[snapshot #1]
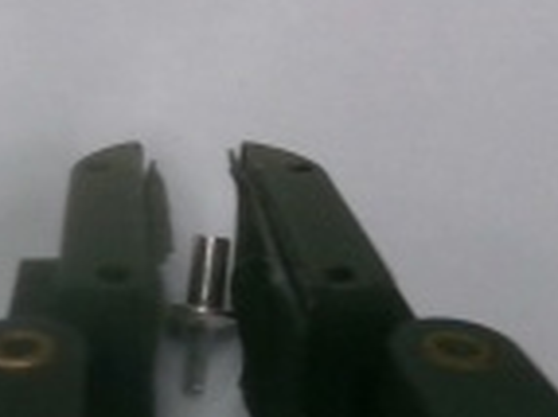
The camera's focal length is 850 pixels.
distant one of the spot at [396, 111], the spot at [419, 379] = the spot at [396, 111]
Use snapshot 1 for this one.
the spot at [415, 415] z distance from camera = 6.7 cm
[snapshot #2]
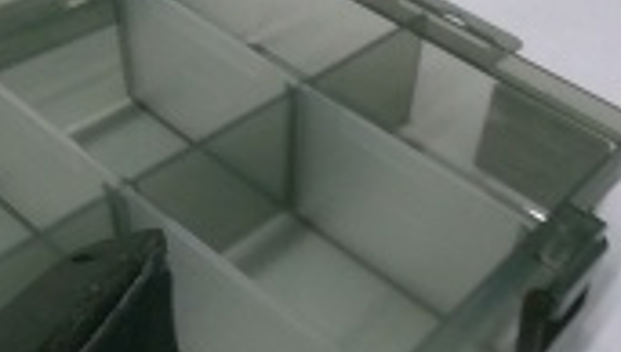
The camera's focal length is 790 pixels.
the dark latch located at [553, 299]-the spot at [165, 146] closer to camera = the dark latch located at [553, 299]
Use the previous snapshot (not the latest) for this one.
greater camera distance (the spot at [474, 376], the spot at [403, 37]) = the spot at [403, 37]
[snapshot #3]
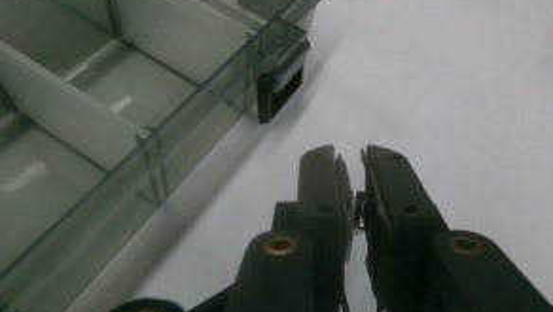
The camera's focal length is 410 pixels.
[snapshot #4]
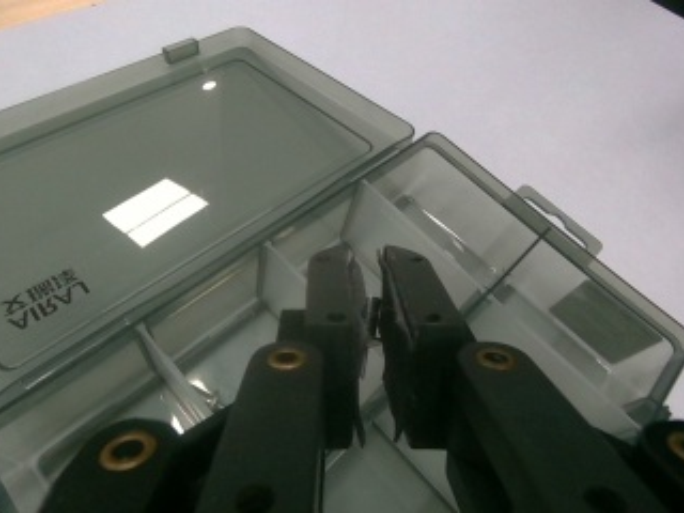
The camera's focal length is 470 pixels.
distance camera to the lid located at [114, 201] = 19.8 cm
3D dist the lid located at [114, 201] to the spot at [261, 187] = 6.6 cm
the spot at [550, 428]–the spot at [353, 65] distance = 27.2 cm
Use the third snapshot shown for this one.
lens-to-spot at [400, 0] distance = 21.8 cm
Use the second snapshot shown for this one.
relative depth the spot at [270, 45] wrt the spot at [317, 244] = 6.1 cm
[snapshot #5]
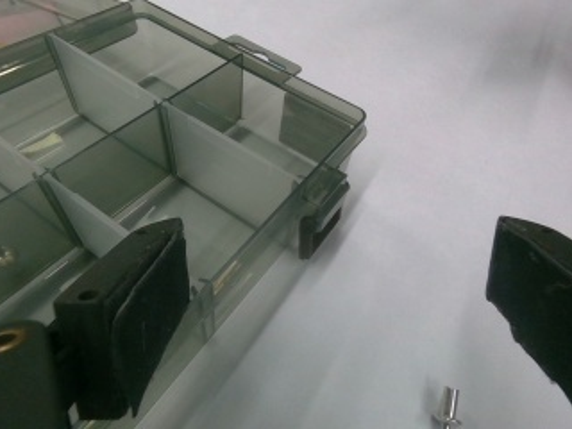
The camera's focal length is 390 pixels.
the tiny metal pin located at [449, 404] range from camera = 12.7 cm
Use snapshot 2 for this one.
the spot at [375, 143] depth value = 17.0 cm
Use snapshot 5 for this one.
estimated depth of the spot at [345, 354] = 13.8 cm
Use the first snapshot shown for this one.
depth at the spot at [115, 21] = 12.9 cm
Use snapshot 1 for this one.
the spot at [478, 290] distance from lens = 13.0 cm
